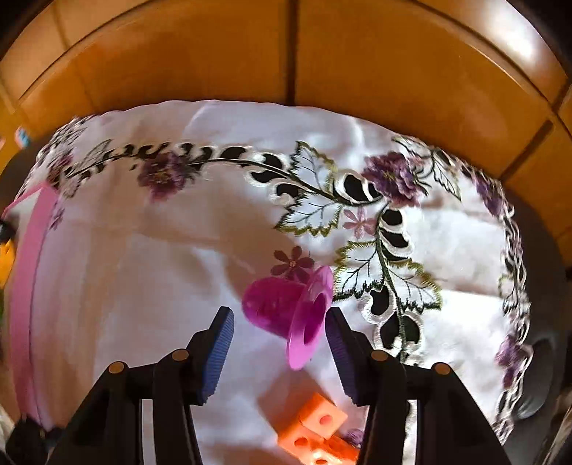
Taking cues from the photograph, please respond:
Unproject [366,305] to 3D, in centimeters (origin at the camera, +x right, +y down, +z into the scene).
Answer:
(5.4, 4.8, 13.7)

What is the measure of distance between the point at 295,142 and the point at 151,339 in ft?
0.653

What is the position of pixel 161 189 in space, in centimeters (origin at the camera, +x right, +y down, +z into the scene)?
(-10.6, -3.8, 16.9)

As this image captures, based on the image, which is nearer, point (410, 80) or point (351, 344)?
point (351, 344)

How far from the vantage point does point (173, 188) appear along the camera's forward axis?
0.170 meters

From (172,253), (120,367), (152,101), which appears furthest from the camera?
(152,101)

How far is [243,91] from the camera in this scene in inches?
10.37

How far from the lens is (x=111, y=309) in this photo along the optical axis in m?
0.123

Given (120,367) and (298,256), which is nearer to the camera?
(120,367)

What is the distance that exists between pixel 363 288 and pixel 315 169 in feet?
0.334

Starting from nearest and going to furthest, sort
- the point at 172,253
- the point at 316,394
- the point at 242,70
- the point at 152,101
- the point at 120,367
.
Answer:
the point at 120,367
the point at 316,394
the point at 172,253
the point at 242,70
the point at 152,101

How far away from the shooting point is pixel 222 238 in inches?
6.02

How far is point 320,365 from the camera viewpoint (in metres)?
0.120

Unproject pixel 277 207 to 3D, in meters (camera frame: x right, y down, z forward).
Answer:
(-0.006, -0.019, 0.165)

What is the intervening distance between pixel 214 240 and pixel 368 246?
11.0cm

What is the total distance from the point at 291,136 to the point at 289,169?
0.139 ft

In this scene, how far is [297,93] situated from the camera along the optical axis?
25.6 cm

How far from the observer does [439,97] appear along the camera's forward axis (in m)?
0.194

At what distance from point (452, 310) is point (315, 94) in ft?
0.927

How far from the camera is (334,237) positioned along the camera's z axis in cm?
15.6

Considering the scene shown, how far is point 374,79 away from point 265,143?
0.164 meters

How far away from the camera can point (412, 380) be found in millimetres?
59

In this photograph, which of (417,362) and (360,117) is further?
(360,117)
